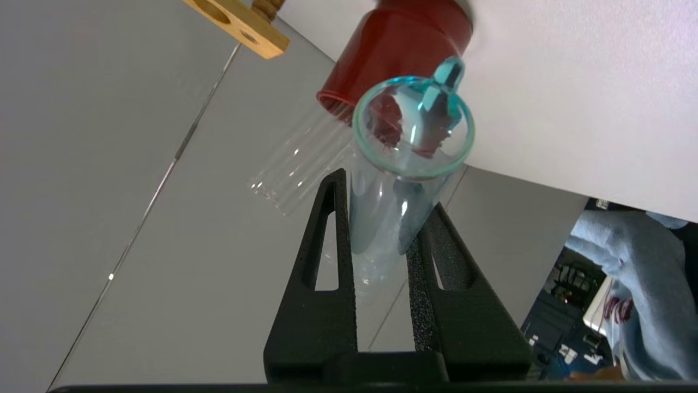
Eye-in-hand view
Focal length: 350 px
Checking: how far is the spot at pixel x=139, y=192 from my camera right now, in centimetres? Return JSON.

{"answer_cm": 39.0}

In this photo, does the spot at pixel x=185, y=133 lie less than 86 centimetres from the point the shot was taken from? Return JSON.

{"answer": true}

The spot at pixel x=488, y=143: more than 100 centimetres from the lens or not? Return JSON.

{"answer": false}

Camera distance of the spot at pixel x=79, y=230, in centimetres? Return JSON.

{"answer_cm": 37.6}

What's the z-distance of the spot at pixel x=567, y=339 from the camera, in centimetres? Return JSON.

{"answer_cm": 299.2}

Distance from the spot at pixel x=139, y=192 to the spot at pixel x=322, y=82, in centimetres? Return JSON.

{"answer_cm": 25.2}

